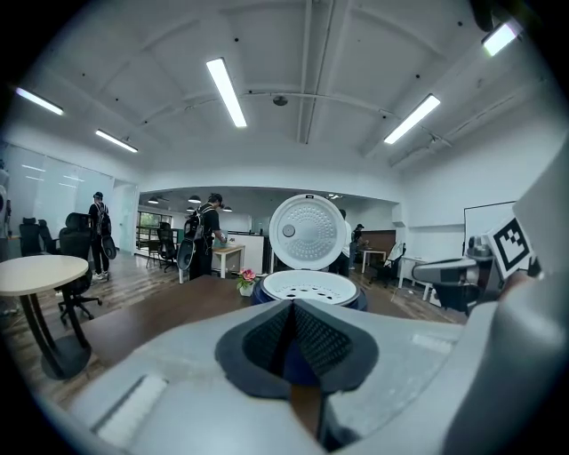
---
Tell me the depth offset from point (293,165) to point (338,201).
Looks like 3.10 m.

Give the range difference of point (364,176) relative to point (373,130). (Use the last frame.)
Approximately 0.82 m.

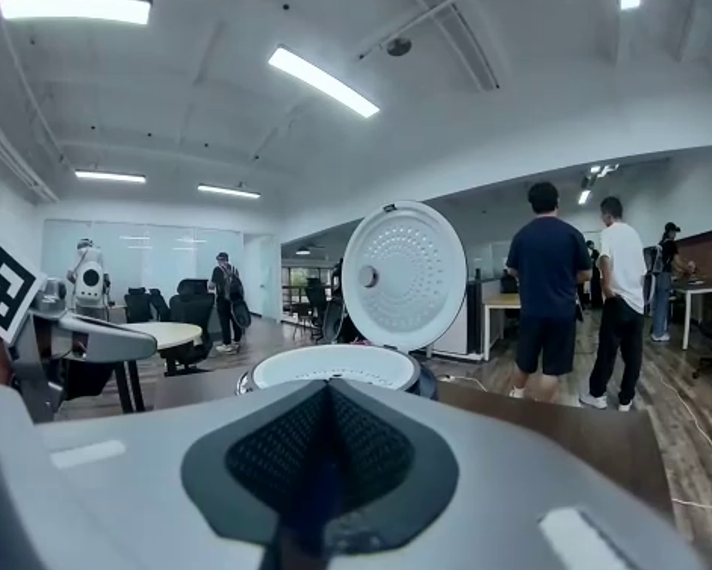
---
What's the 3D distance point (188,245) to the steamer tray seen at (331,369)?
It comes to 5.34 m.

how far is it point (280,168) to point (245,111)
I'd say 1.78 m.

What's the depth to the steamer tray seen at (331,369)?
0.39 m, roughly.

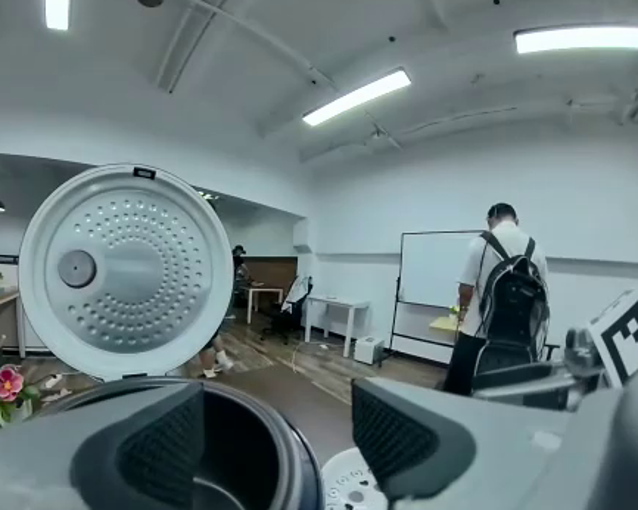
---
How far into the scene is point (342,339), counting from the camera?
Close to 3.49 m.

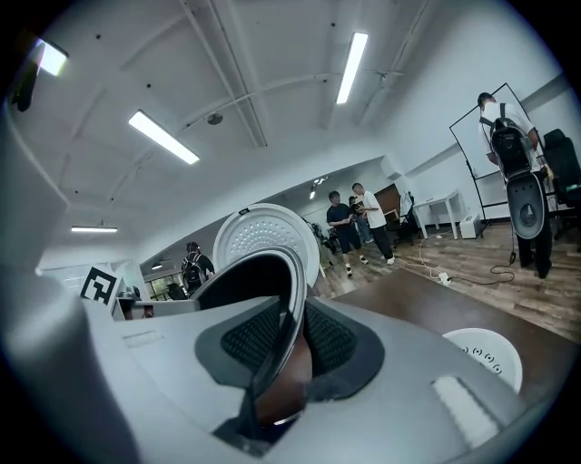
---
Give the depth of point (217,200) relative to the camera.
Around 2.92 m.

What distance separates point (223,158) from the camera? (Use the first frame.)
That's 2.95 m.

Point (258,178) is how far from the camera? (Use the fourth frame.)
About 2.91 m from the camera.

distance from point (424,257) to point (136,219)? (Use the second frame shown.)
Looks like 5.67 m.

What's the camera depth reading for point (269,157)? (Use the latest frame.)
Roughly 2.91 m.

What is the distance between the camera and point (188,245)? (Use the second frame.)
4.18 m from the camera.

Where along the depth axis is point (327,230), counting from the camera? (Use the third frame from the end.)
Looks like 4.38 m.

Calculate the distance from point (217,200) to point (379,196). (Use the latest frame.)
It's about 4.54 m.

